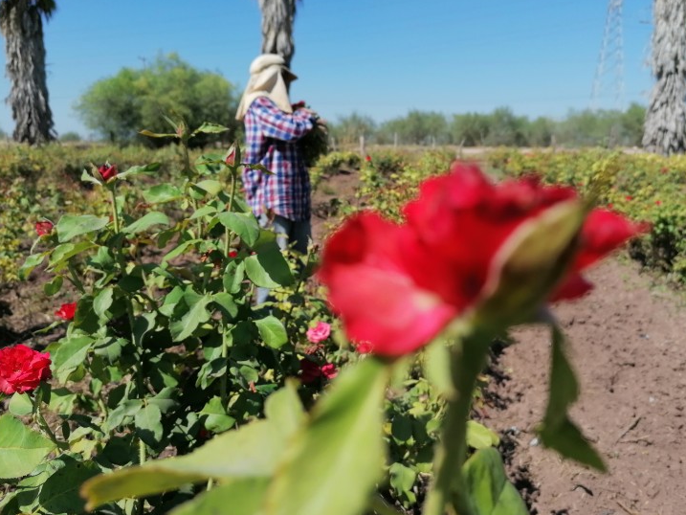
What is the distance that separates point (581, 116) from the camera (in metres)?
50.9

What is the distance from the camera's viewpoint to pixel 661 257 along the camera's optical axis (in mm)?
4799

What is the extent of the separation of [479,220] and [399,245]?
39 mm

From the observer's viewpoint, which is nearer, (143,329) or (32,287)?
(143,329)

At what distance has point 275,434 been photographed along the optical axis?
35 centimetres

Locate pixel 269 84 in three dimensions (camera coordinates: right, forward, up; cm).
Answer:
(-42, 308, 99)

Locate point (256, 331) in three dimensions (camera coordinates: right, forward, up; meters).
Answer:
(-0.21, 1.32, -0.18)

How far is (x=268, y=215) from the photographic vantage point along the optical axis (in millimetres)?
1622

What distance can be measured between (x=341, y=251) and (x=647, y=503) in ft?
7.42

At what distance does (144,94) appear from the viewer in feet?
94.4

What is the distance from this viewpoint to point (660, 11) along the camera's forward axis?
14.5m

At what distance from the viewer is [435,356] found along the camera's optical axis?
334mm

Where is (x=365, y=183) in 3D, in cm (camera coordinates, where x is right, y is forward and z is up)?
(37, 917, 126)

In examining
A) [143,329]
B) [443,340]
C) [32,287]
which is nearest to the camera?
[443,340]

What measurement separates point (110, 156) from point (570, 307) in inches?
434

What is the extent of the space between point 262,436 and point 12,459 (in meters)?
0.72

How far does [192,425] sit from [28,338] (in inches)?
98.0

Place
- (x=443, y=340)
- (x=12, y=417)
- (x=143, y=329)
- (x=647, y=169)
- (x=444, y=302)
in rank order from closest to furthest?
1. (x=444, y=302)
2. (x=443, y=340)
3. (x=12, y=417)
4. (x=143, y=329)
5. (x=647, y=169)

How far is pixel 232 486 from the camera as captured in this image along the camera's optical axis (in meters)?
0.30

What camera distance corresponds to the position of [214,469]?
32 centimetres

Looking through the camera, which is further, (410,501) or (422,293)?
(410,501)

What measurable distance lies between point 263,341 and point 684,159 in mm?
13147

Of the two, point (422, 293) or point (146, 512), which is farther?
point (146, 512)
